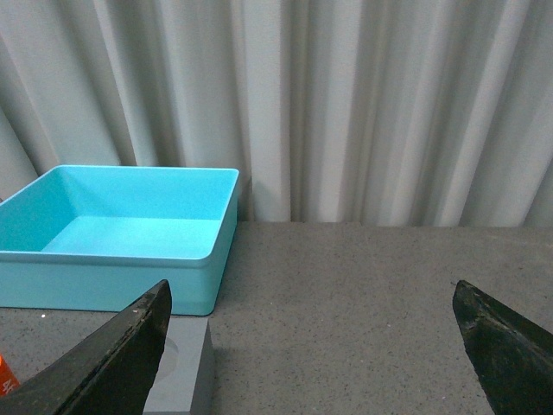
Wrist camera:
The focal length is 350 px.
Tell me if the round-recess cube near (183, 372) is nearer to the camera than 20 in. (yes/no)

Yes.

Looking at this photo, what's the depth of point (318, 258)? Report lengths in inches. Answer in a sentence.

Point (318, 258) is at a depth of 21.1 in.

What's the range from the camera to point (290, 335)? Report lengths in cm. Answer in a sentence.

From where the picture was taken, point (290, 335) is about 41.1 cm away.

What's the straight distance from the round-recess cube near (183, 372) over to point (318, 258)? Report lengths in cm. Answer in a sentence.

The distance separating the round-recess cube near (183, 372) and point (318, 258) is roughly 29.5 cm.

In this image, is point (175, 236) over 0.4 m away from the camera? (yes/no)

Yes.

